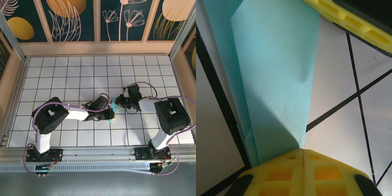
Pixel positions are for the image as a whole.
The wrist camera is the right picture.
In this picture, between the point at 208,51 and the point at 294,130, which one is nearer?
the point at 208,51

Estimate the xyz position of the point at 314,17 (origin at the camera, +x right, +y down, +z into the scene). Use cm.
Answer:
(1.2, -4.9, 9.7)

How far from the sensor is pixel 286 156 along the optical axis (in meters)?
0.081

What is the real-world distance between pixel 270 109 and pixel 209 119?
2.7 centimetres

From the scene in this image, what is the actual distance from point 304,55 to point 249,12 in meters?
0.036

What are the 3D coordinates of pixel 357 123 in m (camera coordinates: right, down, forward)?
(0.053, 0.021, 0.133)

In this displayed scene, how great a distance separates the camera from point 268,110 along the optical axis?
0.080 m

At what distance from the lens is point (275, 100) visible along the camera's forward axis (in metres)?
0.082

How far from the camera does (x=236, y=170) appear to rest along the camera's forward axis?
7.4 centimetres

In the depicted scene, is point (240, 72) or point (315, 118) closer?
point (240, 72)

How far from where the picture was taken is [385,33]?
0.051 meters

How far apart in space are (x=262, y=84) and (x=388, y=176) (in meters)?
0.182

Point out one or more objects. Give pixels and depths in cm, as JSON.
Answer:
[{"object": "paper", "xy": [275, 81], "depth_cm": 8.2}]

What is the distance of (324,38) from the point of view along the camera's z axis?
0.346ft

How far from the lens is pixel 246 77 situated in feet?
0.241

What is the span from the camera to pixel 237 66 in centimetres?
7.3

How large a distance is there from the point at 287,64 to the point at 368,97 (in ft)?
0.303
